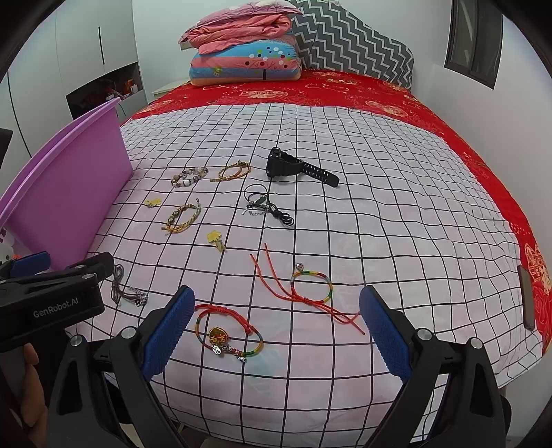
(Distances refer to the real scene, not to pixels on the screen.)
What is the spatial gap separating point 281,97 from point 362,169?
596 millimetres

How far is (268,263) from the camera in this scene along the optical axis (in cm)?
26.6

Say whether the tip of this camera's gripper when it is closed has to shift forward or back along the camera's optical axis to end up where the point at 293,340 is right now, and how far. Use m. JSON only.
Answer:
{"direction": "forward", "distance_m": 0.079}

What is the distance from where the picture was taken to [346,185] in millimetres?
367

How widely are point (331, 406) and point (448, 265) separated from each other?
0.264 meters

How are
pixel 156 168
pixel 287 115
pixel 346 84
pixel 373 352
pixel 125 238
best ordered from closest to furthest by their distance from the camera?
pixel 373 352 < pixel 125 238 < pixel 156 168 < pixel 287 115 < pixel 346 84

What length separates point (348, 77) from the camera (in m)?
1.206

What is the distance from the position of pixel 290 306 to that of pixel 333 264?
0.263 ft

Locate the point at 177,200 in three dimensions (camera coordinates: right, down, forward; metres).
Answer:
(-0.179, -0.063, 0.347)

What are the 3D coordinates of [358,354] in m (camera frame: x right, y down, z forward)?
(0.089, 0.132, 0.195)

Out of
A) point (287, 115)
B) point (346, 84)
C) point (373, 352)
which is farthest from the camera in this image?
point (346, 84)

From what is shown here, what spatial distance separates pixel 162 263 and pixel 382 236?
12.81 inches

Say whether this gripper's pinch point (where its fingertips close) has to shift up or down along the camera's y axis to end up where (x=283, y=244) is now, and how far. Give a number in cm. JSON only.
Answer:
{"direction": "up", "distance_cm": 2.4}

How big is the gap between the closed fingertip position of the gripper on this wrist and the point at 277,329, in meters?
0.109

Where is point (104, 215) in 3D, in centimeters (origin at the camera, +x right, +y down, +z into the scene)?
(-33.6, -3.7, 30.8)

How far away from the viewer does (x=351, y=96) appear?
33.45 inches

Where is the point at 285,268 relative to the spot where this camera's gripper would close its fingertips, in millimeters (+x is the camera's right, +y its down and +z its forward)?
(8, 5, 134)

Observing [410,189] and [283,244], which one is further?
[410,189]

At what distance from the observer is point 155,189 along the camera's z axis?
1.200 feet

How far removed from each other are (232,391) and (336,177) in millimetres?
355

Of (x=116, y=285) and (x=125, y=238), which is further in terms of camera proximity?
(x=125, y=238)

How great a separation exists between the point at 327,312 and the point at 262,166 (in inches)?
11.90

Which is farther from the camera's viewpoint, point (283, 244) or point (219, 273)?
point (283, 244)

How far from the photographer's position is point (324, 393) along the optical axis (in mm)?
172

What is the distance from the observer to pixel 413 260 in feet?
0.863

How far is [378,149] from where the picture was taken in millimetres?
472

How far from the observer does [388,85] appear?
119.1 centimetres
